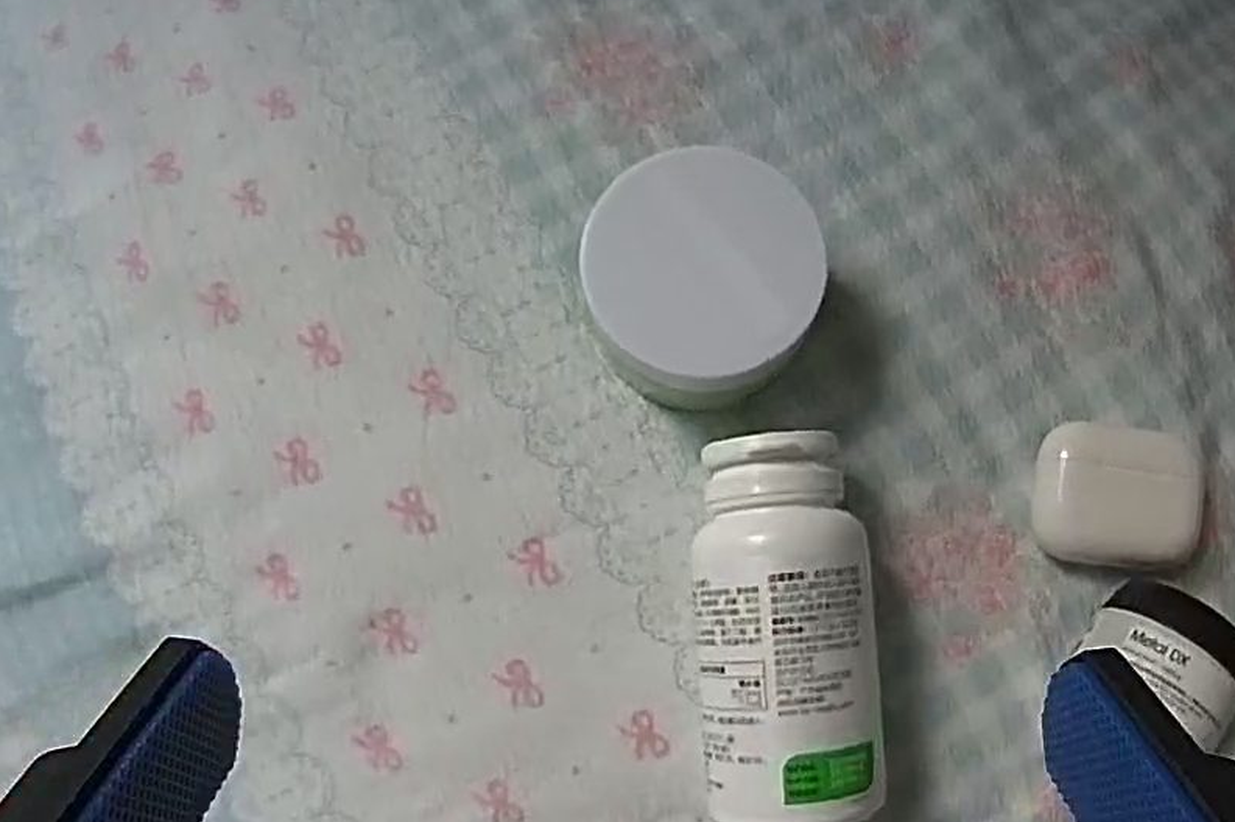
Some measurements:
- In a NumPy image array indexed as img[row, col] with row 0 at the top, is the row index of the white lid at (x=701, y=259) larger than that of the white bottle at (x=787, y=632)?
- no
- Cropping slivers off the image's upper edge, which object is lost sooner, the white lid or the white bottle at (x=787, y=632)?
- the white lid
